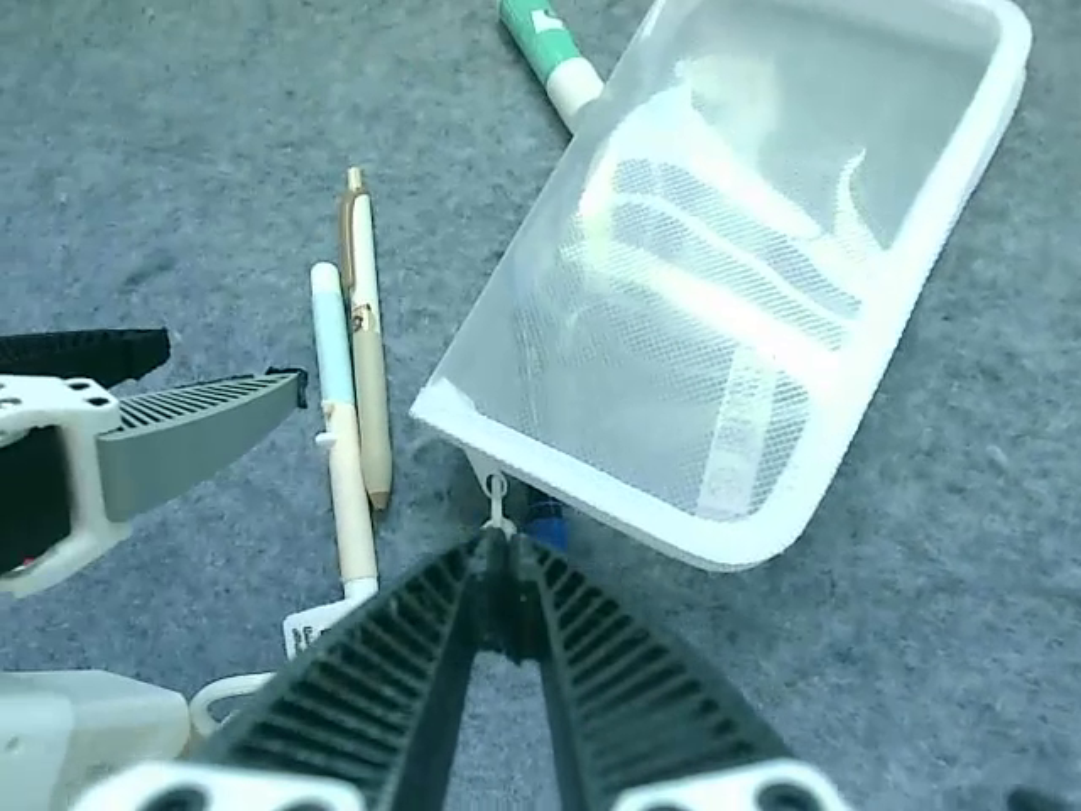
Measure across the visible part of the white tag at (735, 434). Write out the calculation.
Actual size: about 1.6 cm
Edges: (714, 430), (764, 440)
Size in pixels = sqrt((764 - 714)^2 + (440 - 430)^2) = 51 px
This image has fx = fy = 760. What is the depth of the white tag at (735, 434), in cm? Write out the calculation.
Distance = focal length * actual size / size in pixels = 760 * 1.6 / 51 = 23.8 cm
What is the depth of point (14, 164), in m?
0.388
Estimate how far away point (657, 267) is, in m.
0.269
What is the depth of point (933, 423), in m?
0.229
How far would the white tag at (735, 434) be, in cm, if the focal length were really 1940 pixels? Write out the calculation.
Distance = focal length * actual size / size in pixels = 1940 * 1.6 / 51 = 60.9 cm
